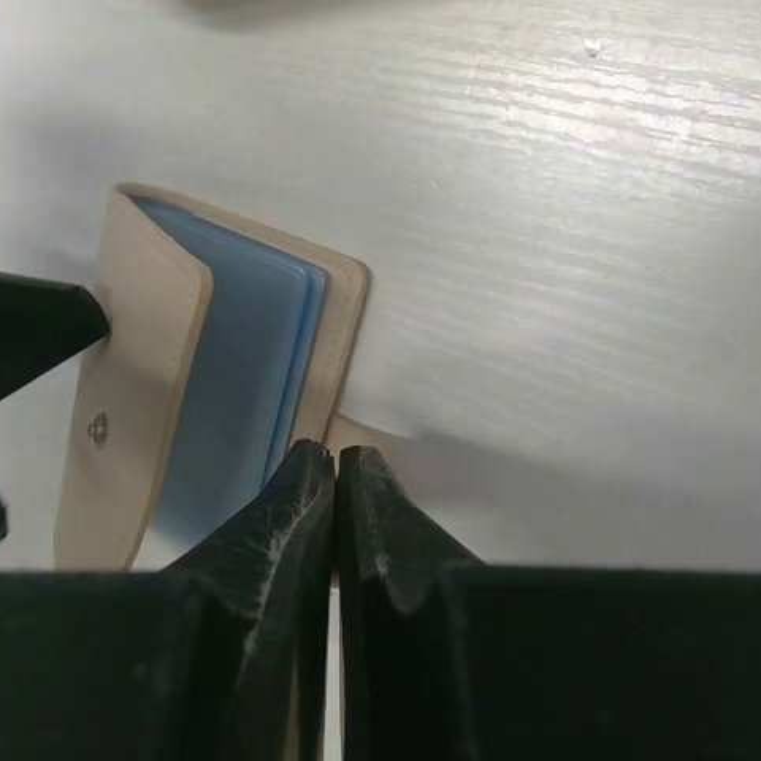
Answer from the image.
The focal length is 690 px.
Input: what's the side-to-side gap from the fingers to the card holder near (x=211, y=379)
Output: Roughly 4 cm left for the card holder.
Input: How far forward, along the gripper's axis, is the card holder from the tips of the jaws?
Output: Close to 4 cm.
